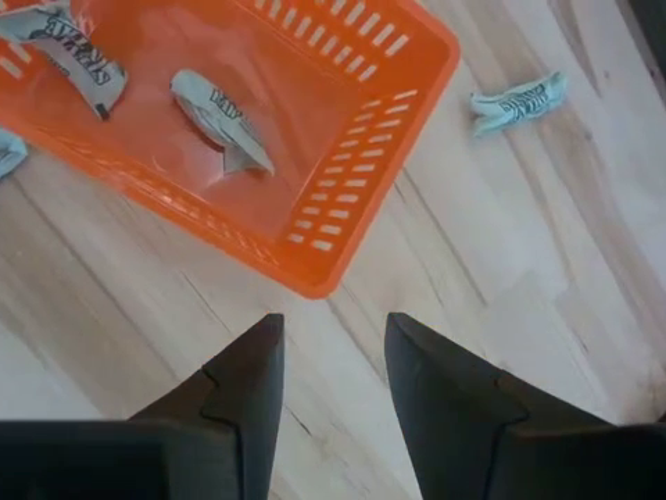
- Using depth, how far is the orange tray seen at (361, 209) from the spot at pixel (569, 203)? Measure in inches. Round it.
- Around 6 in.
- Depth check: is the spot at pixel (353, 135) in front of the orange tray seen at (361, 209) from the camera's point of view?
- No.
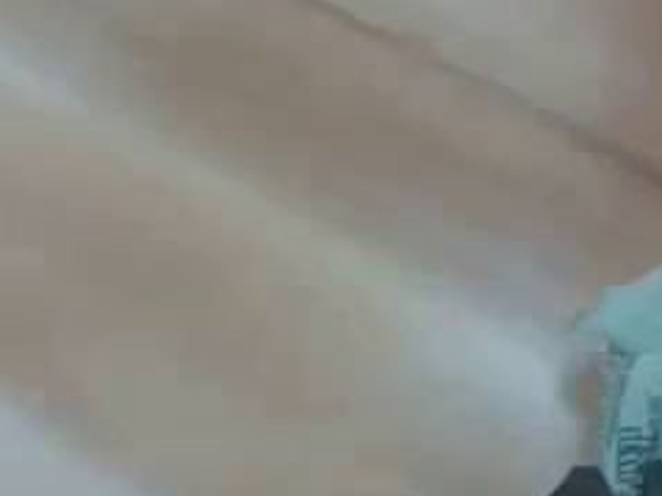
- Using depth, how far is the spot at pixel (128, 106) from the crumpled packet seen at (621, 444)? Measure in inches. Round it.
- Around 4 in.
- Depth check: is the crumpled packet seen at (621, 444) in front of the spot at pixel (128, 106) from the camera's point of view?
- Yes.
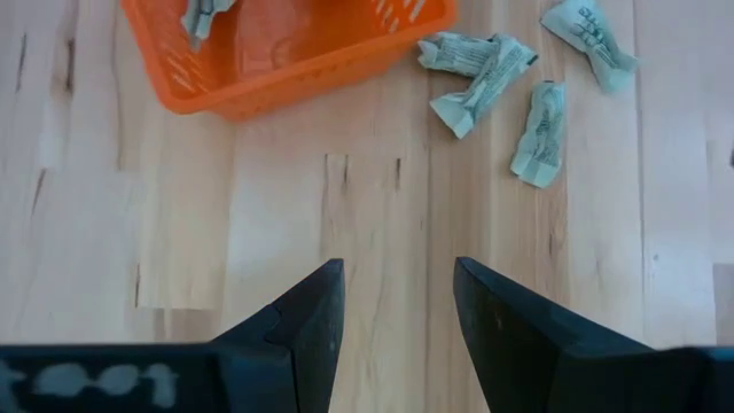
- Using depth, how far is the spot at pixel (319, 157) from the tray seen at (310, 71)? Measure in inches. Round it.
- Around 2 in.
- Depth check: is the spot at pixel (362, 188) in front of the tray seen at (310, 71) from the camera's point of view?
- No.
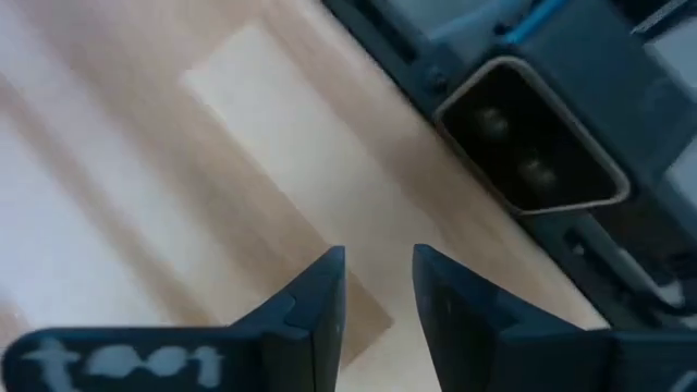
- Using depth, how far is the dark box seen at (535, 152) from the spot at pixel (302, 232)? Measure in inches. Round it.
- Around 3 in.
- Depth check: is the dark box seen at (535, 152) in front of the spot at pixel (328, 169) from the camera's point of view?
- Yes.
